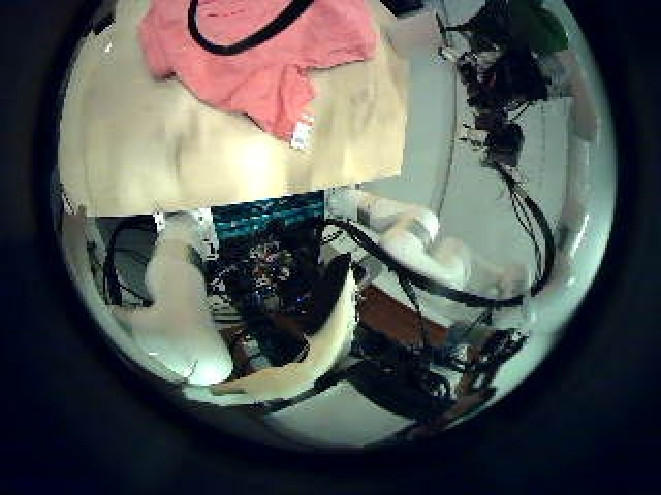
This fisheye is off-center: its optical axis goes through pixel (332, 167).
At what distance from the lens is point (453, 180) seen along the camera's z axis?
881 millimetres

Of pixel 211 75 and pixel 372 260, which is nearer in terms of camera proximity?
pixel 211 75

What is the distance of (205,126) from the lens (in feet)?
0.73

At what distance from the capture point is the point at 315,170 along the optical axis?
39.9cm

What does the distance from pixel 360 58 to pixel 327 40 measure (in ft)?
0.41

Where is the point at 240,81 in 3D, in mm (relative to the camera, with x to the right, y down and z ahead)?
(-165, -153, 230)

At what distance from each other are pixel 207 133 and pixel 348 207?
388 mm

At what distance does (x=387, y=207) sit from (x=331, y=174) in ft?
0.57

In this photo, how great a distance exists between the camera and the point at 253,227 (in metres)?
0.36

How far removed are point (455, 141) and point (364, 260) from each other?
1.06 meters

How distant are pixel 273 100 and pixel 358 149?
0.30m

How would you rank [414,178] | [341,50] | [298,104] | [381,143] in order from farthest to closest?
[414,178] → [381,143] → [341,50] → [298,104]

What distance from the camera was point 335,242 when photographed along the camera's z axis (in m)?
1.22

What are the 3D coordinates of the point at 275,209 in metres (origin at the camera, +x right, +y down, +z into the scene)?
(-0.153, 0.113, 0.396)

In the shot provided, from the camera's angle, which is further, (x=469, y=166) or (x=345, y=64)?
(x=469, y=166)

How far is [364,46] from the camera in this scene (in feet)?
1.27

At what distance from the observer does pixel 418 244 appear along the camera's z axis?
25.7 cm

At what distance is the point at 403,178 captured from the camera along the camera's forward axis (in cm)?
115.5

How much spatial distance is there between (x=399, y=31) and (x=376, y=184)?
113.2 cm

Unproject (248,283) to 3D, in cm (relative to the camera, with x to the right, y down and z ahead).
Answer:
(-29.0, 40.3, 41.4)

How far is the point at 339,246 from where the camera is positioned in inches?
46.19

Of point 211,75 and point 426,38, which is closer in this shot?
point 211,75

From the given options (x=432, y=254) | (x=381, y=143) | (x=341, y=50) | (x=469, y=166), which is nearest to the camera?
(x=432, y=254)
